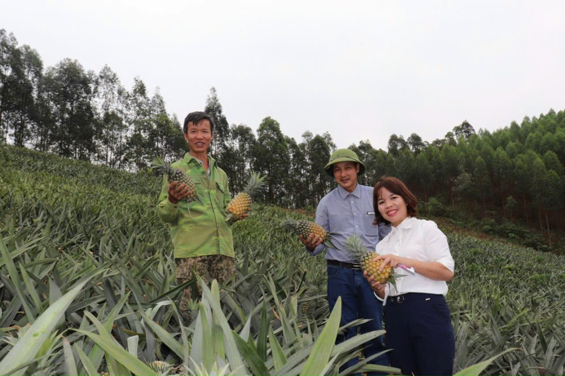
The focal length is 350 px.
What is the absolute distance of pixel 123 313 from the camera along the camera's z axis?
1648 millimetres

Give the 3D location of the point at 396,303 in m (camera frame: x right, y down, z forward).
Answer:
(0.57, 0.58, 1.74)

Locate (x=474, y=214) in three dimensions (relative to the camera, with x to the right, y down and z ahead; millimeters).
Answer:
(20964, 2912, 38062)

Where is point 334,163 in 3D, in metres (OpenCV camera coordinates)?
(0.37, -0.17, 2.52)

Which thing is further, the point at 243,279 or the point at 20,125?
the point at 20,125

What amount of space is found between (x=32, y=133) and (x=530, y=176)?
1999 inches

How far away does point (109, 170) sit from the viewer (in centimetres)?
1443

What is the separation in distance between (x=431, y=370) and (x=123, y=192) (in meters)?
9.06

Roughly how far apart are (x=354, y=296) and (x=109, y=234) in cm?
265

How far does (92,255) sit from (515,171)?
42325 mm

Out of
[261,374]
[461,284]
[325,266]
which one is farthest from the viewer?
[461,284]

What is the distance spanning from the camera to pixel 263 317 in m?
1.41

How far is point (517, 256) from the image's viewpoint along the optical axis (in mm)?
15016

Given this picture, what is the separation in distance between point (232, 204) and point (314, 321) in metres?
0.87

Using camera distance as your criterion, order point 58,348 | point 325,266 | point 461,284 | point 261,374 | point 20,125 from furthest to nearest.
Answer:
point 20,125
point 461,284
point 325,266
point 58,348
point 261,374

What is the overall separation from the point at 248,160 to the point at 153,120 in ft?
31.8

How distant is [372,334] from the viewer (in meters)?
1.44

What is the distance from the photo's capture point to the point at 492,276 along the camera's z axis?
9719 millimetres

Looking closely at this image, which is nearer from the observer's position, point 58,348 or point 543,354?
point 58,348

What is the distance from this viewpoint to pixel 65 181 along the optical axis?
8359 millimetres

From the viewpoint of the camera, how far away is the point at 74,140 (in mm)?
35344

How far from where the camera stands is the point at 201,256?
2.27m

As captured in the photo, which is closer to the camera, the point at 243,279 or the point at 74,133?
the point at 243,279
